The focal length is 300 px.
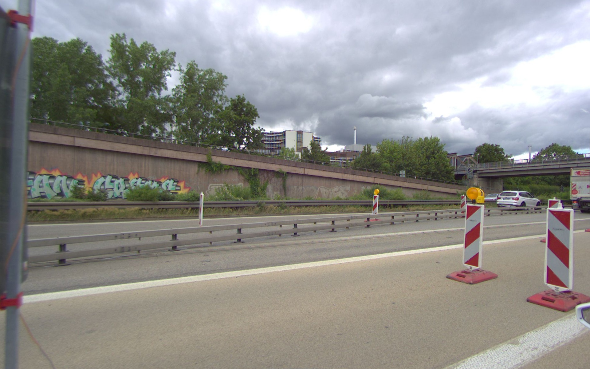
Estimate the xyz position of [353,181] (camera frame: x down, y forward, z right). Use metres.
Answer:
(-0.59, 36.28, 6.75)

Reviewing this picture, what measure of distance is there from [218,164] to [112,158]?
8335mm

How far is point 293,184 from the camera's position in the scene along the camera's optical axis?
32193 mm

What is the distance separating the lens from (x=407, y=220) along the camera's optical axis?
14282 millimetres

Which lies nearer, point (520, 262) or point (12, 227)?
point (520, 262)

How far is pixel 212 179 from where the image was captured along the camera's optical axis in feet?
91.6

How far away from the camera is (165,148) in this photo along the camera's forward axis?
84.1 ft

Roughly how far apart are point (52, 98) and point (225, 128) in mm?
18573

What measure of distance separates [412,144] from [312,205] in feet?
169

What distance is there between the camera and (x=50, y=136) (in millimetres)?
21873

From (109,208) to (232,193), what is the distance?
228 inches

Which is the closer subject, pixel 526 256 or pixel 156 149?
pixel 526 256

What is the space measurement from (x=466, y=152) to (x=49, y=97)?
280 ft

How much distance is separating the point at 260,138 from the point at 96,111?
74.1 feet

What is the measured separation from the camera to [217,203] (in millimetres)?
15949

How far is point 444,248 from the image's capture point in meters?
7.68

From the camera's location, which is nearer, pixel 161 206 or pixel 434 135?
pixel 161 206

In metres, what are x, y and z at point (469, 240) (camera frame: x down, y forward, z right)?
(0.92, 5.32, 3.02)

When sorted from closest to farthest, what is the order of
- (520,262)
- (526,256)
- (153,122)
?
(520,262) → (526,256) → (153,122)

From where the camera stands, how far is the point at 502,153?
79.6 meters

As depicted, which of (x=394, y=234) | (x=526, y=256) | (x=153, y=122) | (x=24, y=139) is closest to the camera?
(x=526, y=256)

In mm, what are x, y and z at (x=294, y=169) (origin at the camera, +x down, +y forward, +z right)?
(-1744, 31814, -322)

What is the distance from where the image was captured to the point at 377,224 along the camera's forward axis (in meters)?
12.7
